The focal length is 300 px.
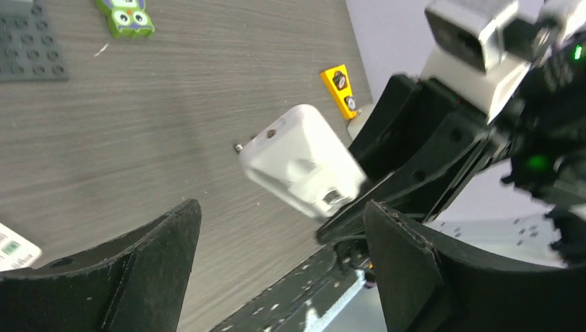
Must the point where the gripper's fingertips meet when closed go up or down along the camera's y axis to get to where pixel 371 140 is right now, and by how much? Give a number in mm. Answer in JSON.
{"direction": "up", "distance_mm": 37}

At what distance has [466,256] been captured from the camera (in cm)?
7.2

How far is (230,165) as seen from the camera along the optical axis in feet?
1.506

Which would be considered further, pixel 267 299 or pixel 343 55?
pixel 343 55

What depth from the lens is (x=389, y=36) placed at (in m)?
0.830

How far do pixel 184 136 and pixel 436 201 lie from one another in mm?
331

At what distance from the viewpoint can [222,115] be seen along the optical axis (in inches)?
18.26

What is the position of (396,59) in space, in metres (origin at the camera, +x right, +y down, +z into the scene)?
(0.289, -0.299, 0.832)

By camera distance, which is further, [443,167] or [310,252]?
[310,252]

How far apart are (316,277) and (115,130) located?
409 millimetres

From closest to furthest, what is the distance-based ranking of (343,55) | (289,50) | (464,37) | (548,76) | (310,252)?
(464,37) < (548,76) < (310,252) < (289,50) < (343,55)

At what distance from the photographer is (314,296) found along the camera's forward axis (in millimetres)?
537

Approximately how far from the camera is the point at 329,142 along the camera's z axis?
0.148 meters

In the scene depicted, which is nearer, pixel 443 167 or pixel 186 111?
pixel 443 167

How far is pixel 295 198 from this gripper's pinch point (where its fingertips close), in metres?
0.019

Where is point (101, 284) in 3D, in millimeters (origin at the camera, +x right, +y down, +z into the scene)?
(-42, 26, 65)

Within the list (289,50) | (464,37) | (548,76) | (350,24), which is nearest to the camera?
(464,37)

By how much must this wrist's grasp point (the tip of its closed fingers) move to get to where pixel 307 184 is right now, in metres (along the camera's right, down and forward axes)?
(0.011, -0.009, 0.008)

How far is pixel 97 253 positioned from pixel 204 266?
1.127ft

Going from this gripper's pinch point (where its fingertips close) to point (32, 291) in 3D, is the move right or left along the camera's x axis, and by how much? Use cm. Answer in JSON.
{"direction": "left", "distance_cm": 3.9}

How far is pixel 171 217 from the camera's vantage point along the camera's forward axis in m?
0.112

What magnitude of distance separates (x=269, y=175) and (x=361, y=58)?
79.8 centimetres

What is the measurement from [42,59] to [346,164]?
335 mm

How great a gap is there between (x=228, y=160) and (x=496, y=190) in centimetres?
68.9

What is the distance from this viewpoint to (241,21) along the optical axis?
52.9cm

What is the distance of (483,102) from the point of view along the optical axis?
0.581 ft

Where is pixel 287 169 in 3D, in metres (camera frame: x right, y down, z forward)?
(-0.003, 0.001, 0.144)
